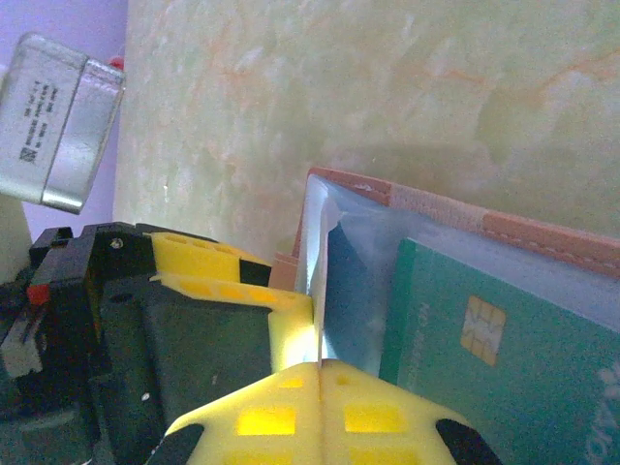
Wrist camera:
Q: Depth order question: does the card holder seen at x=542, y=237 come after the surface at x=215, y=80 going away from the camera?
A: No
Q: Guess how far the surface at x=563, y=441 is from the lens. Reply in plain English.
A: Approximately 3.1 in.
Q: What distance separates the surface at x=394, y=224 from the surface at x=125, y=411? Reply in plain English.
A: I'd say 3.7 in.
